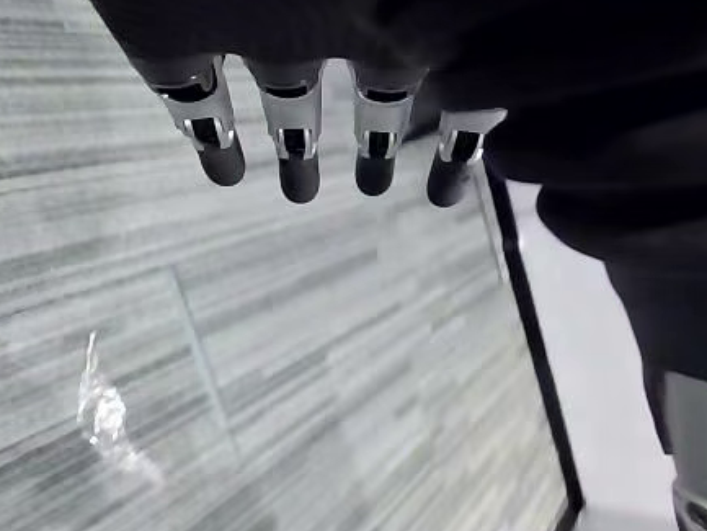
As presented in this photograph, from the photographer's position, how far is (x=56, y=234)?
22.20 inches

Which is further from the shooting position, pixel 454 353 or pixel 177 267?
pixel 454 353

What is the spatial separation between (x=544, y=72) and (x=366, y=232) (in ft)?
2.755

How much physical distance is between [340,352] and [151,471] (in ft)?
1.085

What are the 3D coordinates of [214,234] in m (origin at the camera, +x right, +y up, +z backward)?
(-0.191, 0.043, -0.697)

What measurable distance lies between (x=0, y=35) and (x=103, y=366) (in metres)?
0.372

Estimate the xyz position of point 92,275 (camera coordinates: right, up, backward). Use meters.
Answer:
(-0.296, -0.011, -0.586)

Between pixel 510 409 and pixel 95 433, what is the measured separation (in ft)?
3.189

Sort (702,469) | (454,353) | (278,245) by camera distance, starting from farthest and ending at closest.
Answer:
(454,353)
(278,245)
(702,469)

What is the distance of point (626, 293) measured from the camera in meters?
0.127

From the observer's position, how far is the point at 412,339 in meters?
0.979

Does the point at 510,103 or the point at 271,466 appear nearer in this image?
the point at 510,103

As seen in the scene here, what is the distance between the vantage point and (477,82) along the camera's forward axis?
0.085 meters

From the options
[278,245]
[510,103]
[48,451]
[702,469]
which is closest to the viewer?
[510,103]

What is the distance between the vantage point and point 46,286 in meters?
0.554

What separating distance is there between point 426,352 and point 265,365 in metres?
0.395

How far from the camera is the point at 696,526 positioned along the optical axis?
0.179 m

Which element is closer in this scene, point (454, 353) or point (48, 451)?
point (48, 451)

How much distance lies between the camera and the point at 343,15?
84 mm

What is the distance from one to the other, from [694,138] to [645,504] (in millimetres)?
1556

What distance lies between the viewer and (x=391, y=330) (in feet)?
3.071

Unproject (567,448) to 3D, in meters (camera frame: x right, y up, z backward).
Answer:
(0.672, -0.574, -1.515)

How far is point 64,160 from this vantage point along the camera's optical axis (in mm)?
575
